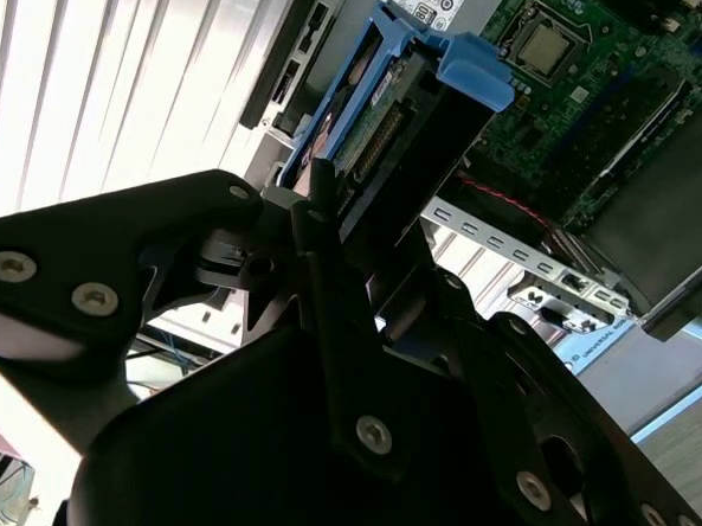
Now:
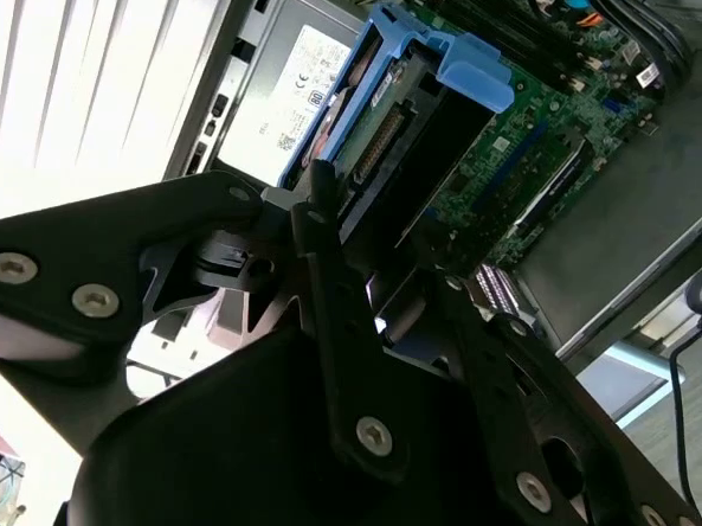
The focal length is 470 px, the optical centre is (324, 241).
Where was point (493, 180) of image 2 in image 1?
[567, 134]
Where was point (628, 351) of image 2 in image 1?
[697, 324]
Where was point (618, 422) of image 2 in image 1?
[680, 403]
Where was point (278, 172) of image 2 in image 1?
hidden
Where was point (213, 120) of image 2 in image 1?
[310, 34]
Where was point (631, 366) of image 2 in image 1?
[700, 341]
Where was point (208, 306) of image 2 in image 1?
hidden
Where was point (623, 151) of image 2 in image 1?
out of view
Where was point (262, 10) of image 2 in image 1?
out of view
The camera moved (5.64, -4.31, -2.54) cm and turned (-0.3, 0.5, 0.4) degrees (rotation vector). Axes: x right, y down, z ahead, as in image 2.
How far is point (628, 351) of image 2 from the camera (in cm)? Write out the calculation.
Match in image 1: (697, 324)
Lens distortion: small
Without the rotation = (697, 324) rotated by (0.3, -0.5, -0.4) degrees = (691, 318)
Shift in x = 691 - 628 = 63 px
Pixels from centre = 691 - 324 = 367 px
Depth = (focal length * move right - pixels from centre * move ahead) / shift = (470 * 5.64 - 367 * (-2.54)) / 63 = (2650.8 - (-932.18)) / 63 = 3582.98 / 63 = 56.9 cm
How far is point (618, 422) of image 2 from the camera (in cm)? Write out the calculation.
Match in image 1: (680, 403)
Lens distortion: small
Without the rotation = (680, 403) rotated by (0.3, -0.5, -0.4) degrees = (674, 397)
Shift in x = 674 - 618 = 56 px
Pixels from centre = 674 - 324 = 350 px
Depth = (focal length * move right - pixels from centre * move ahead) / shift = (470 * 5.64 - 350 * (-2.54)) / 56 = (2650.8 - (-889)) / 56 = 3539.8 / 56 = 63.2 cm
